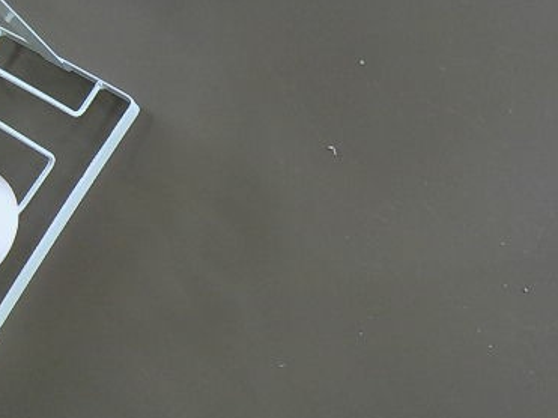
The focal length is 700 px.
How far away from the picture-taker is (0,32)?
1.574 feet

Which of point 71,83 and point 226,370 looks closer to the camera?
point 226,370

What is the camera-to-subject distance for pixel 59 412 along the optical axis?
16.87 inches

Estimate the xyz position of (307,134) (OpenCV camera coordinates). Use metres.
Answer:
(0.019, -0.048, 0.452)

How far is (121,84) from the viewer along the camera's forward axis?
470 mm

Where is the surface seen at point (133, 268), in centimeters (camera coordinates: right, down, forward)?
(-9.0, 3.7, 44.3)

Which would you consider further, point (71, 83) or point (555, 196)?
point (71, 83)

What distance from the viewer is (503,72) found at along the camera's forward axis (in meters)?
0.449

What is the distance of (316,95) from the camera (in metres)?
0.457

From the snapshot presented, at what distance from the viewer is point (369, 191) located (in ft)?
1.445

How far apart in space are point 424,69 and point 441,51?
1.7 centimetres

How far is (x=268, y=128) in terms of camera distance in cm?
45.5

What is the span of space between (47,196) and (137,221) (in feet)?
0.196

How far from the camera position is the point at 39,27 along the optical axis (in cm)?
48.3

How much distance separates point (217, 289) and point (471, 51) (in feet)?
0.742

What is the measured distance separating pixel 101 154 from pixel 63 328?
0.110 m

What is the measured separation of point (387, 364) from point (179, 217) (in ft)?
0.517

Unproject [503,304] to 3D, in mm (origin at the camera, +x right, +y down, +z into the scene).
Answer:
(137, 59, 418)

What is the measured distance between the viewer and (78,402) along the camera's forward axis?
429mm

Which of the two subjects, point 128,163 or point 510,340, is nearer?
point 510,340

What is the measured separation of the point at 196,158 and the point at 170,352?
4.80 inches
